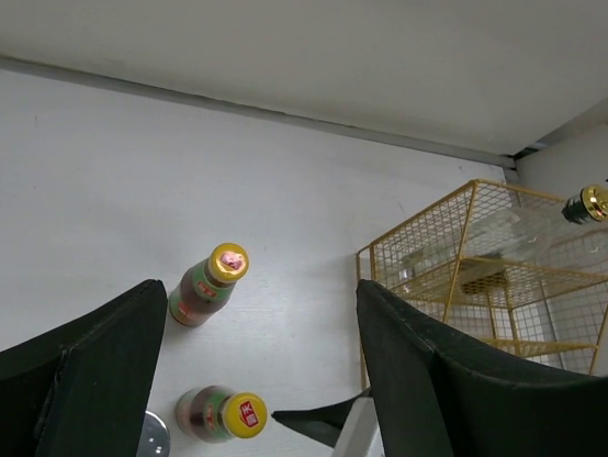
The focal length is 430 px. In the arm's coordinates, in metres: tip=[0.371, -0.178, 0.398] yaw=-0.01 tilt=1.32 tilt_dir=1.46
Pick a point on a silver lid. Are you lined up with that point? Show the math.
Silver lid: at (154, 447)
Going straight down, the gripper lands at: (146, 384)
Gap right in the picture: about -0.002 m
Gap up in the picture: about -0.059 m
Picture right, in the arm's axes = (cos(yaw), sin(yaw)) = (cos(-0.01), sin(-0.01)) = (1.000, -0.010)
Picture up, in the arm's axes = (-sin(yaw), cos(yaw)) = (0.010, 1.000)
Move = gap right * picture right + gap up * picture up = -0.002 * (1.000, -0.010) + (-0.059) * (0.010, 1.000) = (-0.003, -0.059) m
New position = tip + move = (0.371, -0.178) + (-0.003, -0.059) = (0.368, -0.237) m
Distance to move = sqrt((-0.003)^2 + (-0.059)^2) = 0.059 m
Lined up (within 0.02 m)? 0.059 >= 0.02, so no
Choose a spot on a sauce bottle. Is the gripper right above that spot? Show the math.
Sauce bottle: at (204, 290)
Going straight down, the gripper lands at: (146, 384)
Gap right in the picture: about 0.030 m
Gap up in the picture: about 0.072 m
Picture right, in the arm's axes = (cos(yaw), sin(yaw)) = (cos(-0.01), sin(-0.01)) = (1.000, -0.010)
Picture up, in the arm's axes = (-sin(yaw), cos(yaw)) = (0.010, 1.000)
Move = gap right * picture right + gap up * picture up = 0.030 * (1.000, -0.010) + 0.072 * (0.010, 1.000) = (0.031, 0.072) m
New position = tip + move = (0.371, -0.178) + (0.031, 0.072) = (0.402, -0.106) m
Distance to move = sqrt(0.031^2 + 0.072^2) = 0.078 m
Lined up (within 0.02 m)? 0.078 >= 0.02, so no
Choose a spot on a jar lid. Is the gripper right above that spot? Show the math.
Jar lid: at (246, 411)
Going straight down, the gripper lands at: (146, 384)
Gap right in the picture: about 0.058 m
Gap up in the picture: about -0.033 m
Picture right, in the arm's axes = (cos(yaw), sin(yaw)) = (cos(-0.01), sin(-0.01)) = (1.000, -0.010)
Picture up, in the arm's axes = (-sin(yaw), cos(yaw)) = (0.010, 1.000)
Move = gap right * picture right + gap up * picture up = 0.058 * (1.000, -0.010) + (-0.033) * (0.010, 1.000) = (0.058, -0.034) m
New position = tip + move = (0.371, -0.178) + (0.058, -0.034) = (0.429, -0.212) m
Distance to move = sqrt(0.058^2 + (-0.034)^2) = 0.067 m
Lined up (within 0.02 m)? 0.067 >= 0.02, so no
